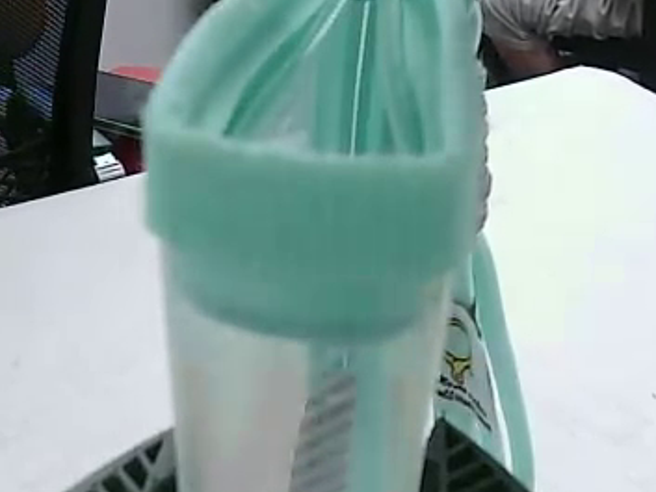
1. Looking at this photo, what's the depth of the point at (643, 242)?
49.4 centimetres.
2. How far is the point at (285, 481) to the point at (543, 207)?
44.2 centimetres.
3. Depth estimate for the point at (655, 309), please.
43.8 centimetres.
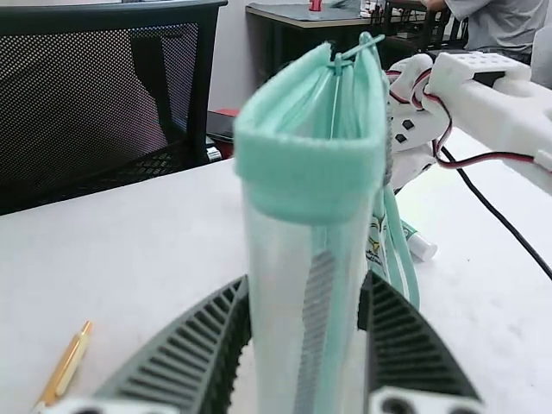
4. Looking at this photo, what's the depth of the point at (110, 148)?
62.3 centimetres.
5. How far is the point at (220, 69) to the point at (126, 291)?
222.9 centimetres.
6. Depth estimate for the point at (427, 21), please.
229.9 centimetres.
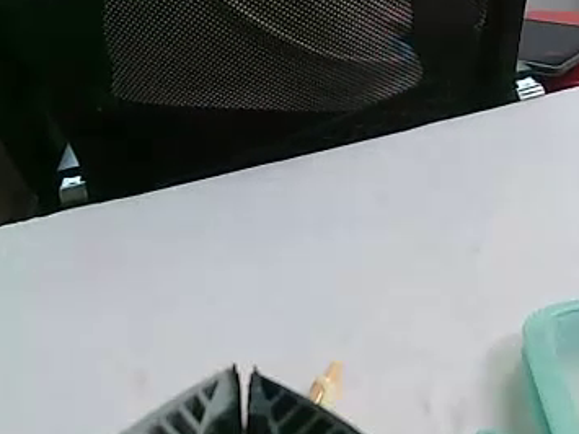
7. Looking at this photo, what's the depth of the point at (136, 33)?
59.5 centimetres.
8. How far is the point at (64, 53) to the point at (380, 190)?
32.1 centimetres.
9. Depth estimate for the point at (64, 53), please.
60.3 centimetres.
